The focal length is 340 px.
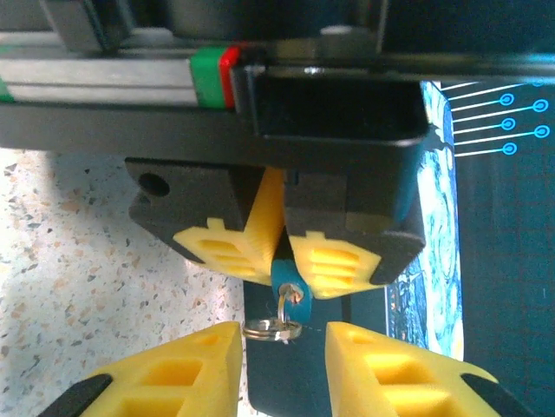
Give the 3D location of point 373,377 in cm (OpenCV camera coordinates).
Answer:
(1.8, 3.1, 6.3)

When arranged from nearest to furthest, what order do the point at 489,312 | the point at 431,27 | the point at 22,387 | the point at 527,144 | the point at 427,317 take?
the point at 431,27 < the point at 22,387 < the point at 427,317 < the point at 527,144 < the point at 489,312

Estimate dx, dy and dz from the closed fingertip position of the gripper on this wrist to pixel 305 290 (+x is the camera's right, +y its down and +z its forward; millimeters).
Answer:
(6, -12, 4)

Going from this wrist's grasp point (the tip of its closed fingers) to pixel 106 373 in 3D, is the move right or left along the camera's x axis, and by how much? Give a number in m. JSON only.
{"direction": "left", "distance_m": 0.035}

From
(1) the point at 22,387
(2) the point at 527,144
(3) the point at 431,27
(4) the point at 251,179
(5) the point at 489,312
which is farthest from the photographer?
(5) the point at 489,312

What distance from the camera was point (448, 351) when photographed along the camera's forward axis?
18.6 cm

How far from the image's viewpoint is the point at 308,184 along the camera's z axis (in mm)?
50

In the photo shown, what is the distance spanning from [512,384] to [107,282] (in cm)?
61.5

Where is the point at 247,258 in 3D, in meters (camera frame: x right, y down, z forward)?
(-0.008, 0.012, 0.085)

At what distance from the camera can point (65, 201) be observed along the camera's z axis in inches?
4.23

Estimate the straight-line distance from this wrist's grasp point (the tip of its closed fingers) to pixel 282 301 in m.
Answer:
0.010

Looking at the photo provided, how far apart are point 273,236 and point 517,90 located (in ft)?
1.875

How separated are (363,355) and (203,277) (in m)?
0.094

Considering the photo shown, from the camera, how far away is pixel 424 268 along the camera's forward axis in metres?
0.158

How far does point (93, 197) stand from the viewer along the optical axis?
114 millimetres

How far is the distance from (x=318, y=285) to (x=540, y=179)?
53.6 cm

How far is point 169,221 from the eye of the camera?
2.72 inches

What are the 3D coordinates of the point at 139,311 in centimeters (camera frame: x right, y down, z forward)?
(-5.2, 3.7, 12.6)

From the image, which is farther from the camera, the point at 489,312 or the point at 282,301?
the point at 489,312

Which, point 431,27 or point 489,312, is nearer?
point 431,27

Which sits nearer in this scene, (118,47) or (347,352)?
(118,47)

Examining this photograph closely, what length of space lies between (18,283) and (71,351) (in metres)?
0.027

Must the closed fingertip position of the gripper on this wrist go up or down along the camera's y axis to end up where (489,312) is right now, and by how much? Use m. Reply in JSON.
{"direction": "down", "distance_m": 0.122}

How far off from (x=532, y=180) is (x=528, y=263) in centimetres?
12.2

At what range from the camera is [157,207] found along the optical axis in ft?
0.217

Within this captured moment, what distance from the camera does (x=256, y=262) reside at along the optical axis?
0.292 feet

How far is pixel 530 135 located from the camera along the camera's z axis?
0.488 m
